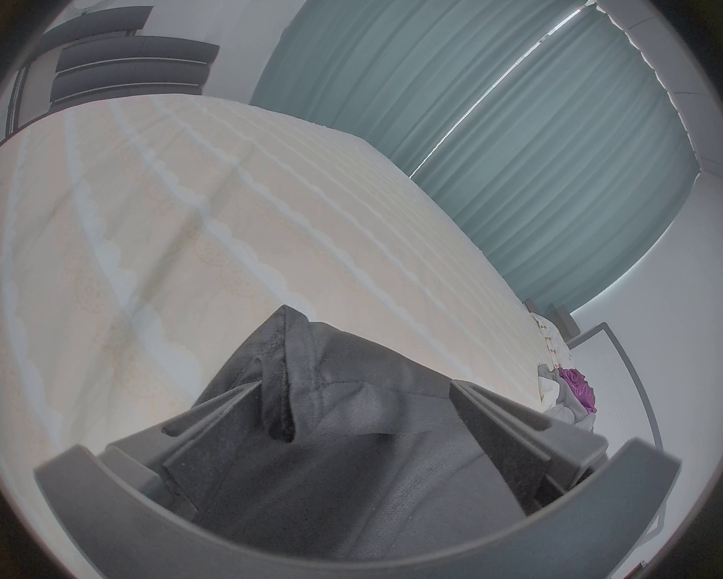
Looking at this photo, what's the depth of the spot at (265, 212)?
roughly 16.7 cm
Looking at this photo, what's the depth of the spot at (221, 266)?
roughly 11.5 cm
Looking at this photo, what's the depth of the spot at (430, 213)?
roughly 67.0 cm
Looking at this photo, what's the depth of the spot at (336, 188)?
roughly 29.1 cm
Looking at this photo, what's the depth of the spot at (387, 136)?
roughly 114.8 cm
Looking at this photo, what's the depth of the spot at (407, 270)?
roughly 26.7 cm
